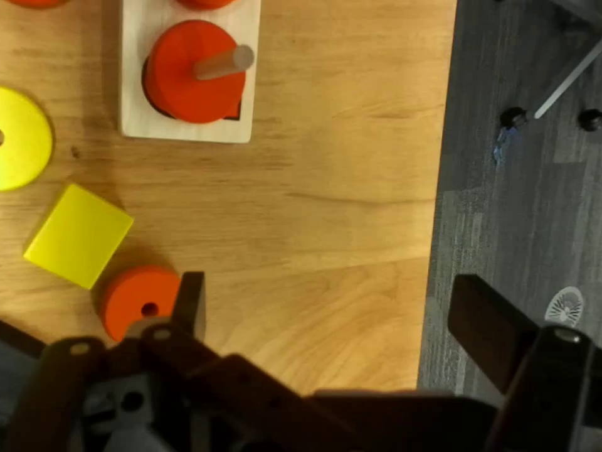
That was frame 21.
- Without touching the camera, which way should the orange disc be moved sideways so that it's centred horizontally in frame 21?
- right
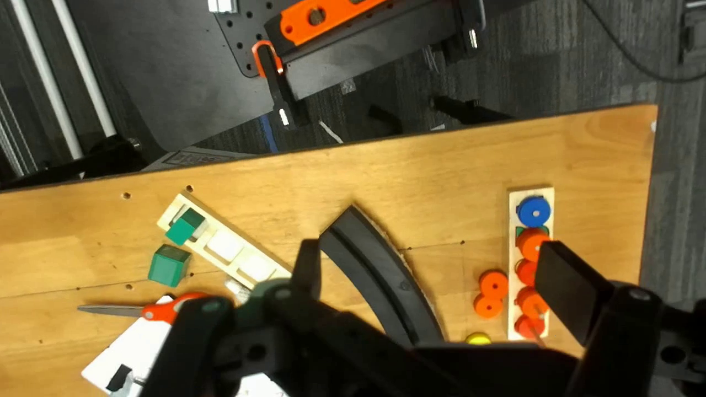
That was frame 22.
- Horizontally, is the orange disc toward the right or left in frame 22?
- right
